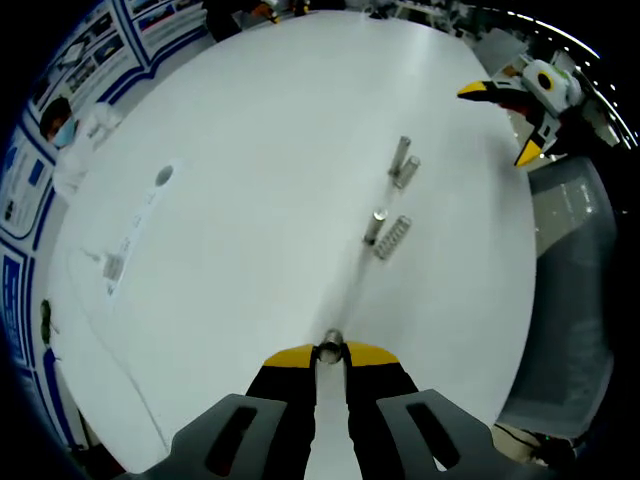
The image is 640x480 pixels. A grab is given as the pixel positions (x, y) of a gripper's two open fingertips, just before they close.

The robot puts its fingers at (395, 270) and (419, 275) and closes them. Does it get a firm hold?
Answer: No

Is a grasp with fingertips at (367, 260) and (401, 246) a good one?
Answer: No

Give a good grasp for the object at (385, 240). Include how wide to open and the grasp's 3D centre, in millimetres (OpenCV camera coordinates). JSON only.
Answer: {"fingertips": [[373, 256], [394, 217]], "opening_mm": 45, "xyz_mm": [55, -8, 191]}

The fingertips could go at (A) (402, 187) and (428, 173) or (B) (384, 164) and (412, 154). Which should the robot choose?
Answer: B

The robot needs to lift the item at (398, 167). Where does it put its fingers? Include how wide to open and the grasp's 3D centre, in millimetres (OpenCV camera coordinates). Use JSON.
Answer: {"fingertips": [[389, 142], [418, 169]], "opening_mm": 50, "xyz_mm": [92, -105, 220]}

